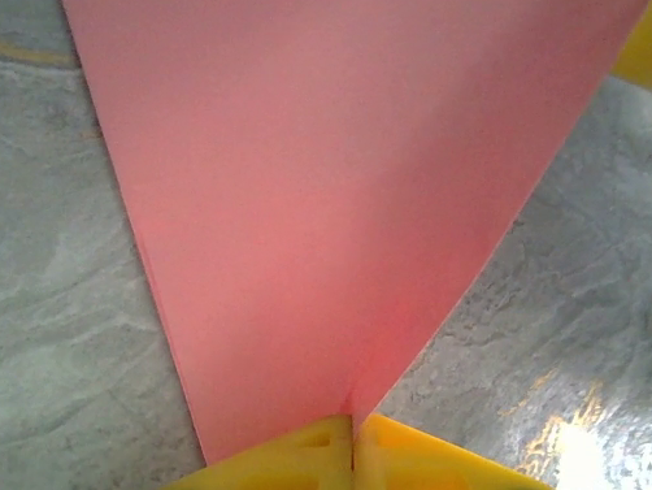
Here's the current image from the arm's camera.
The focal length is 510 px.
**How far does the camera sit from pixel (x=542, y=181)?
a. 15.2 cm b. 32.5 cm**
a

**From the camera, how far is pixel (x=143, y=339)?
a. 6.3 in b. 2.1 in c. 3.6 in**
c

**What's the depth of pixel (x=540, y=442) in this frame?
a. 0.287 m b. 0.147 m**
b

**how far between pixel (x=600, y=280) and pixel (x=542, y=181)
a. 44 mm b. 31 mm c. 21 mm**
a

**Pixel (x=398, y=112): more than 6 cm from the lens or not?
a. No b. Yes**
b

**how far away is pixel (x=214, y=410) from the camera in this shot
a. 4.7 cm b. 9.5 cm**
b

